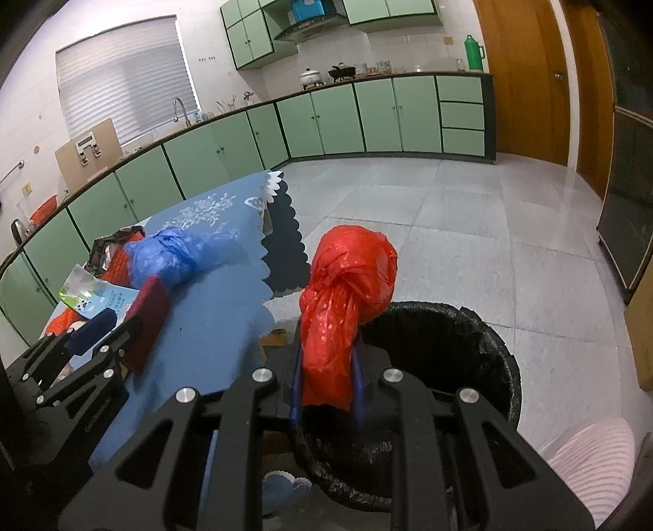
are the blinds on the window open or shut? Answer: The blinds are shut.
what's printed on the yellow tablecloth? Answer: tablecloth is blue, with white snowflakes
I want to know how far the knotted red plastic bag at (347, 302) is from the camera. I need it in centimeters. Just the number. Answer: 9.9
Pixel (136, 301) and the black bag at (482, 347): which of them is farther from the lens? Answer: black bag at (482, 347)
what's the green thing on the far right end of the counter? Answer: a green kettle or jug
